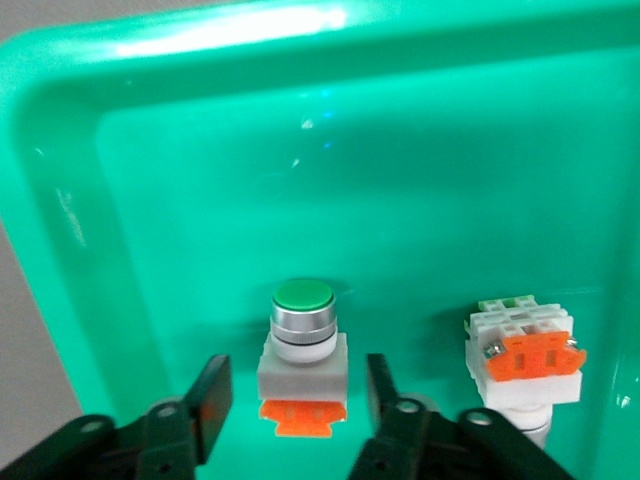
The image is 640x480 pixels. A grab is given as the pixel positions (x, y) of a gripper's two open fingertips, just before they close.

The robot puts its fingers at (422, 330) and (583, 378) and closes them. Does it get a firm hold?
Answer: Yes

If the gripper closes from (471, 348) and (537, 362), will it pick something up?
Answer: No

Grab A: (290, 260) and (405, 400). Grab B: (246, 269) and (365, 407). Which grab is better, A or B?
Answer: B

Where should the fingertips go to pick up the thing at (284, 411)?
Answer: [[239, 344], [371, 348]]

